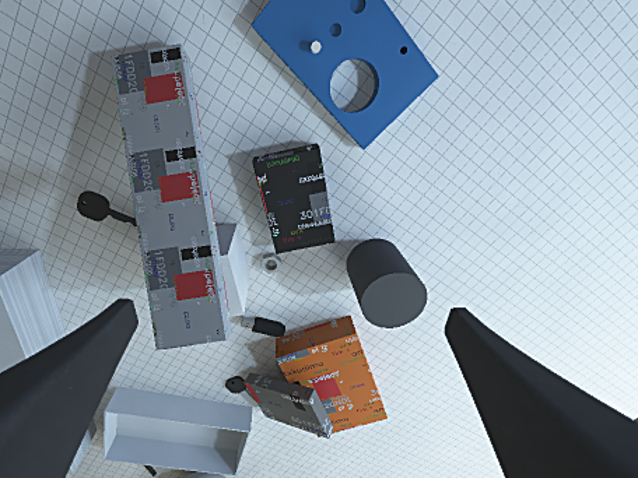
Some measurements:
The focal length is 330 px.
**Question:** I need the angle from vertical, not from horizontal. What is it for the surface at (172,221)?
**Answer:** 64°

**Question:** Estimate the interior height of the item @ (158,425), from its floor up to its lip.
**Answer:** 2.9 cm

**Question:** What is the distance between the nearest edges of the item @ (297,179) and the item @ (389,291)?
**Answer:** 2.5 cm

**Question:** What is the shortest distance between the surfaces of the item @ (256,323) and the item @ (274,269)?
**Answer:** 5.4 cm

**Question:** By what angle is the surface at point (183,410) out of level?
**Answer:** 90°

